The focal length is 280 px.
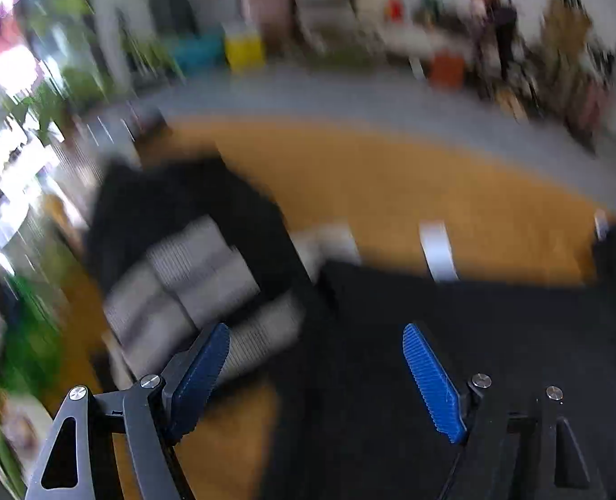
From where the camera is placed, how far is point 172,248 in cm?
20.9

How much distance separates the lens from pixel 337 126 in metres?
0.421

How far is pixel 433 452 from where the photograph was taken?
160mm

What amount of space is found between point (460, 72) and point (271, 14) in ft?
4.836

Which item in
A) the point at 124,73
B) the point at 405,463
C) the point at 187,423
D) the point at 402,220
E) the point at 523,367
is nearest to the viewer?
the point at 187,423

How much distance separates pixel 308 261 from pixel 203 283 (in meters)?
0.106

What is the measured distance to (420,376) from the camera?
0.089 m

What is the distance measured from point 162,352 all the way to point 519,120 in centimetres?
225.0

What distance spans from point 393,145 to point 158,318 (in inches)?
15.13

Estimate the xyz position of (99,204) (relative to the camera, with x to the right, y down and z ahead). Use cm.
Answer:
(-22.7, -4.9, 23.6)

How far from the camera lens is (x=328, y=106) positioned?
1310 millimetres

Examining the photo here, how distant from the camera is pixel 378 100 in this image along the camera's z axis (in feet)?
4.475

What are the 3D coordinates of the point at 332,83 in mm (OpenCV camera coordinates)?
(143, -1031, 1492)

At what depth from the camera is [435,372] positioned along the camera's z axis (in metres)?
0.078

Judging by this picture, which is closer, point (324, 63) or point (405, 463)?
point (405, 463)

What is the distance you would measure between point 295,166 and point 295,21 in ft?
6.702

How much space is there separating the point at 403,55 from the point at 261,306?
217.5cm

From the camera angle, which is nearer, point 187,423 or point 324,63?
point 187,423

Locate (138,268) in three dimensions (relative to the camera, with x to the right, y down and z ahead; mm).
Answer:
(-144, 16, 204)

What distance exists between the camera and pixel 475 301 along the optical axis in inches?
9.12

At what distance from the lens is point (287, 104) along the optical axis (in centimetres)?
133.8

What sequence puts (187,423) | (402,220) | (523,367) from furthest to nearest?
(402,220) → (523,367) → (187,423)

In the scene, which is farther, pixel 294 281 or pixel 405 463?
pixel 294 281
